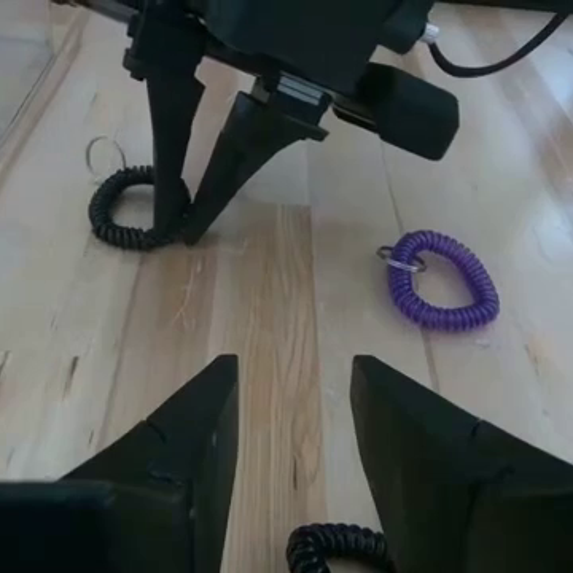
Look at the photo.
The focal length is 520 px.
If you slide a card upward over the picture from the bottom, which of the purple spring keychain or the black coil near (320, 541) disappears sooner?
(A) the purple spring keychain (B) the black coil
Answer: B
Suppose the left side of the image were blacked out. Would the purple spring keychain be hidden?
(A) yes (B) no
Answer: B
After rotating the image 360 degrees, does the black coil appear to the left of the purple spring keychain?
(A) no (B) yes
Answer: B
